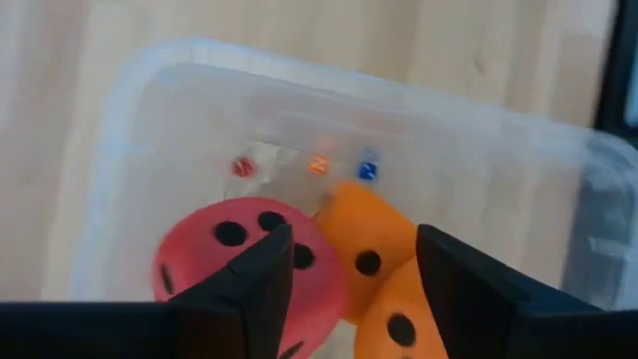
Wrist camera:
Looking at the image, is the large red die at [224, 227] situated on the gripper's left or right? To center on the large red die at [224, 227], the arm must translate left.
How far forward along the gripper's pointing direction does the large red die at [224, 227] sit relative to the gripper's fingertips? The along-axis distance from the fingertips to the large red die at [224, 227] works out to 0.039 m.
